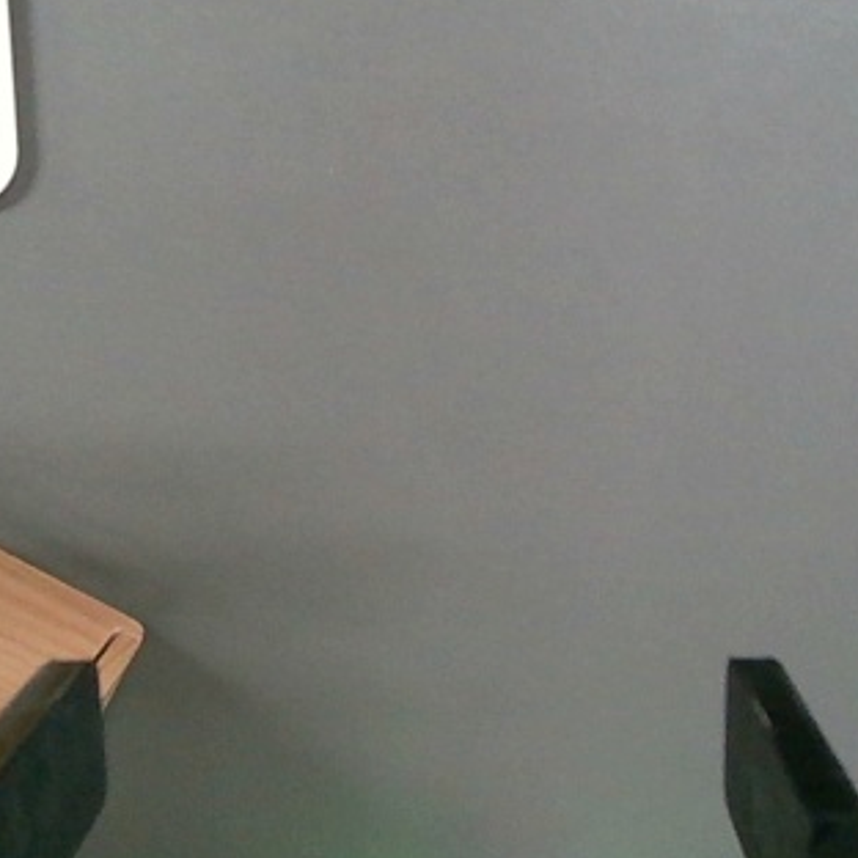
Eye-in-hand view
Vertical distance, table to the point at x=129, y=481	0 mm
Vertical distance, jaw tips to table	466 mm
